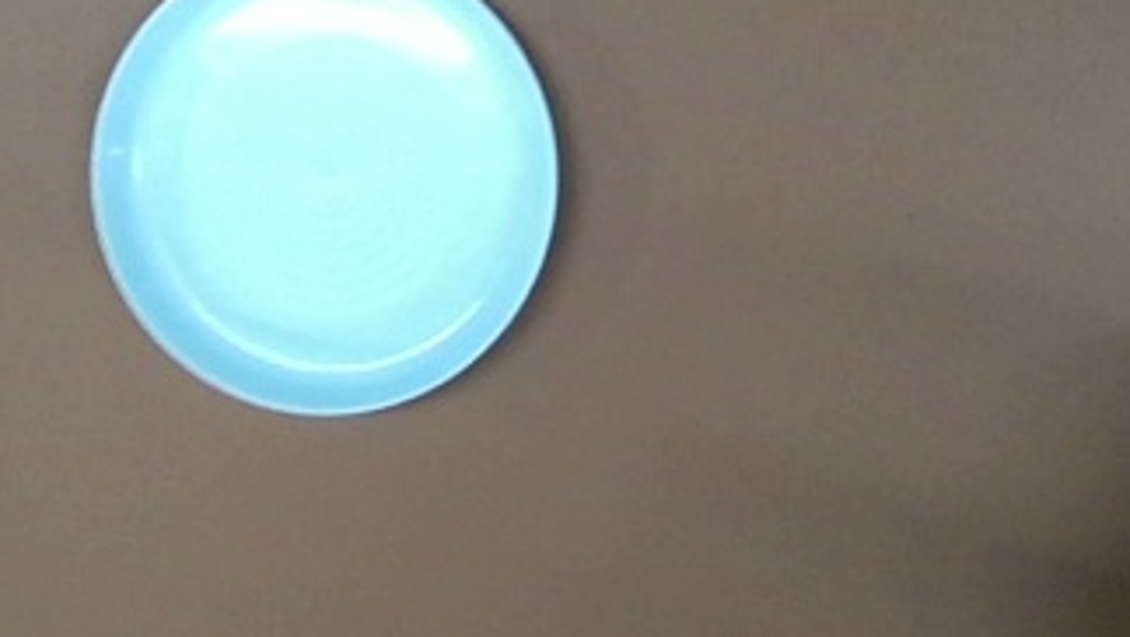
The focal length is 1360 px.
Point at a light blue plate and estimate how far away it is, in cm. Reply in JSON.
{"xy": [323, 138], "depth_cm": 53.7}
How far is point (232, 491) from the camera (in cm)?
56.4
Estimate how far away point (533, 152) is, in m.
0.514
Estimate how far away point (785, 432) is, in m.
0.521
